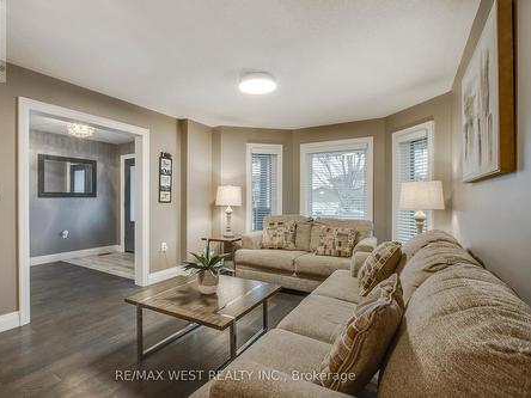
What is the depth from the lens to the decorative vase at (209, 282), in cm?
219.5
